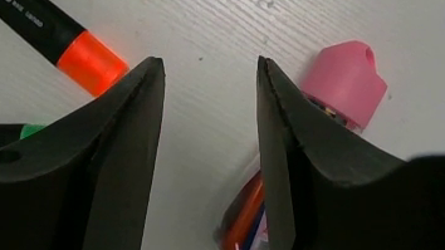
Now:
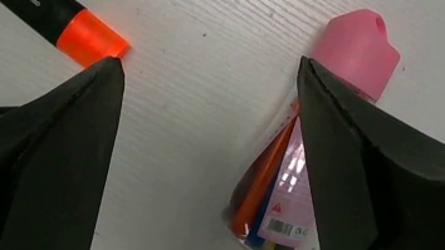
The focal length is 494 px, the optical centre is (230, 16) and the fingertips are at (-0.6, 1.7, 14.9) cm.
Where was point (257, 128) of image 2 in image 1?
[248, 152]
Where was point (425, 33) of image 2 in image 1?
[411, 63]
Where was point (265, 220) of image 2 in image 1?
[255, 241]
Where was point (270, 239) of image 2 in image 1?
out of view
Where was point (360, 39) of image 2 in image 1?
[350, 69]
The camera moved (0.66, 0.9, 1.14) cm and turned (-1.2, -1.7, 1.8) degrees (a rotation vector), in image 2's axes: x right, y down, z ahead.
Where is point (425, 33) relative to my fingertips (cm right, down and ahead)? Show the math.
Match in image 1: (411, 63)
Lens distortion: small
With the camera's turn undone = (411, 63) rotated by (1.2, 1.7, -1.8) degrees = (429, 47)
Disparity in y = 47 − 33 = 14 px
Pixels from centre = 47 − 16 = 31 px
Depth = (focal length × move down − pixels from centre × move ahead) ÷ disparity = (494 × 0.9 − 31 × 1.14) ÷ 14 = (444.6 − 35.34) ÷ 14 = 409.26 ÷ 14 = 29.2 cm
Right of the camera = (x − centre x) × depth ÷ focal length = (425 − 230) × 29.2 ÷ 494 = 11.5 cm
Down from the camera = (y − centre y) × depth ÷ focal length = (33 − 16) × 29.2 ÷ 494 = 1.0 cm
Offset = (right, down, depth) − fingertips = (11.5, 1.0, 29.2) − (-0.6, 1.7, 14.9) = (12.1, -0.7, 14.3) cm
Between the fingers? no
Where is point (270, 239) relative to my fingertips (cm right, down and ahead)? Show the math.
Match in image 1: out of view, so can't triangulate
Estimated depth ≈ 23.1 cm
Right of the camera = (x − centre x) × depth ÷ focal length = (270 − 230) × 23.1 ÷ 494 = 1.9 cm
Down from the camera = (y − centre y) × depth ÷ focal length = (239 − 16) × 23.1 ÷ 494 = 10.4 cm
Offset = (right, down, depth) − fingertips = (1.9, 10.4, 23.1) − (-0.6, 1.7, 14.9) = (2.5, 8.7, 8.2) cm
Between the fingers? no
